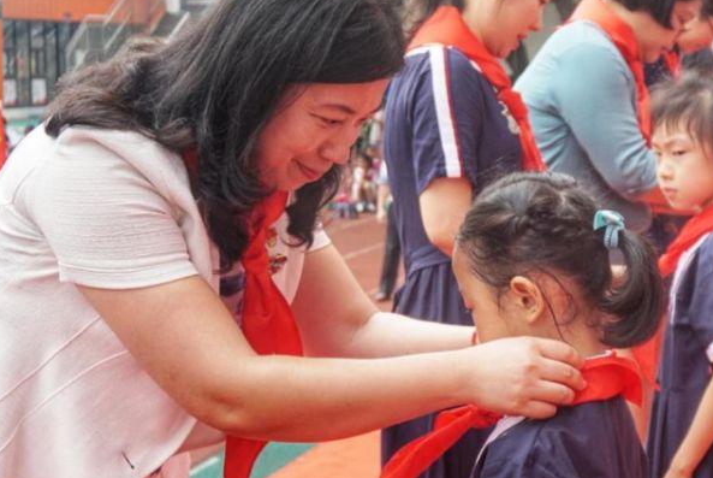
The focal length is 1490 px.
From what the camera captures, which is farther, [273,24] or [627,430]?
[627,430]

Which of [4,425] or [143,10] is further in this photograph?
[143,10]

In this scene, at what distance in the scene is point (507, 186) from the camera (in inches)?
86.8

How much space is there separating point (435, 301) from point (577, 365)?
1.36 meters

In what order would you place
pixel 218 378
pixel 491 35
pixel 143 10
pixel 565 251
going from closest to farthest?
pixel 218 378, pixel 565 251, pixel 491 35, pixel 143 10

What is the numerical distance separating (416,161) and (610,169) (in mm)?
552

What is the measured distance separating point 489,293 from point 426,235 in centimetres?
108

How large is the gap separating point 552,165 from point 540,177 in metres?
1.37

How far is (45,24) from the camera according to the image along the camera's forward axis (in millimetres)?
32439

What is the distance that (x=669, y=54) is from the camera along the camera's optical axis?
16.7ft

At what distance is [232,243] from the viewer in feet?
6.38

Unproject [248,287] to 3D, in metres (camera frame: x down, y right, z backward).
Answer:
(0.06, -0.14, -2.00)

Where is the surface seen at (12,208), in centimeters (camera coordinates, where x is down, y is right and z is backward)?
(-4, -43, -187)

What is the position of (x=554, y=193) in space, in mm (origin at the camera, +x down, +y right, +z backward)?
(-67, 290, -2168)

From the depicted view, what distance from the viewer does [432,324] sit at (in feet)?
7.72

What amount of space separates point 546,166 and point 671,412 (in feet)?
2.09

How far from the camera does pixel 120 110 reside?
1875mm

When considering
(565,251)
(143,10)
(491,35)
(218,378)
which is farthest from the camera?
(143,10)

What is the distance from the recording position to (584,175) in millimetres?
3580

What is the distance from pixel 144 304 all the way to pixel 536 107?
6.67 feet

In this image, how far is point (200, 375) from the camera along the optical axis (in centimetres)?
176

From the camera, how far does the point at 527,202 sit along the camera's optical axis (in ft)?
7.06

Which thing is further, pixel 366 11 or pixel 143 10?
pixel 143 10
